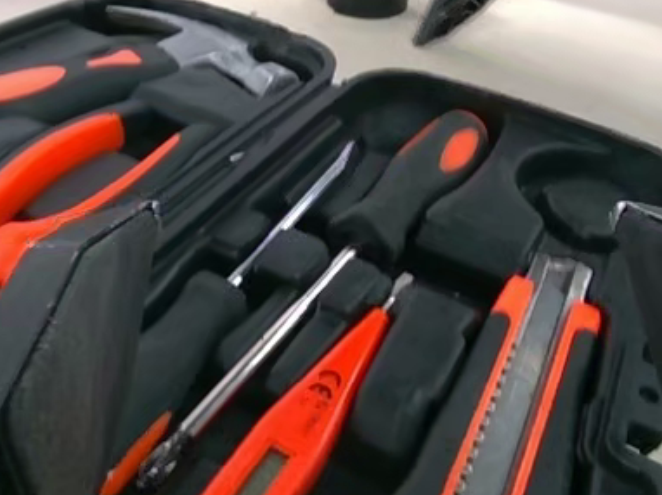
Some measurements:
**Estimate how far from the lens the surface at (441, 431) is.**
It's about 6.5 inches away.

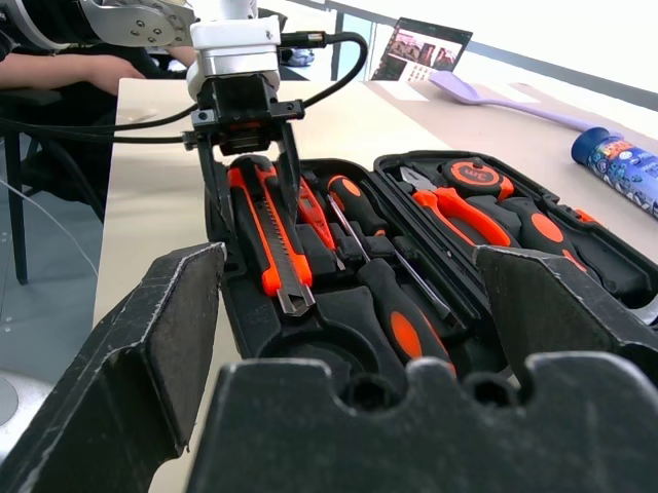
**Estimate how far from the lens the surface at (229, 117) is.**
It's about 10.0 inches away.

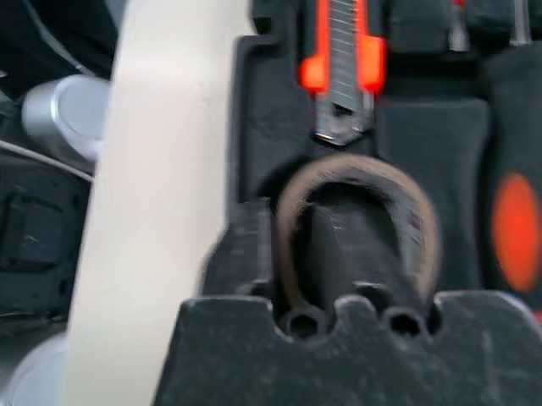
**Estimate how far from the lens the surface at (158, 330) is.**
It's about 4.7 inches away.

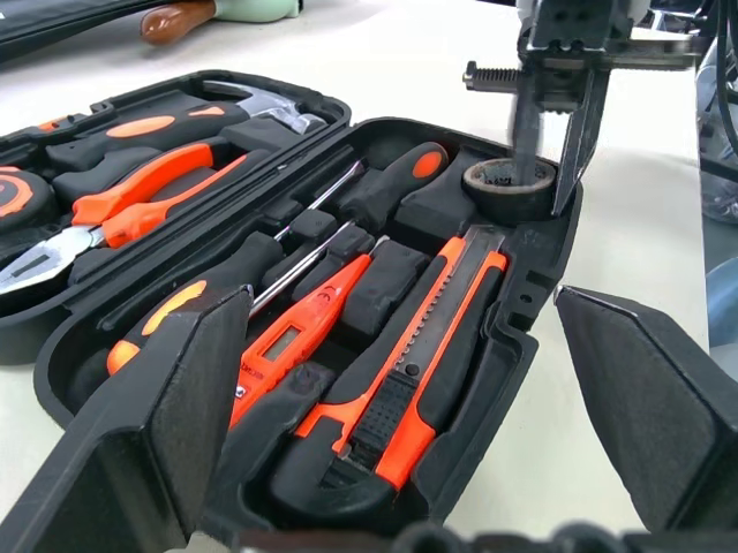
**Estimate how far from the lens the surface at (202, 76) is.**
It's about 13.2 inches away.

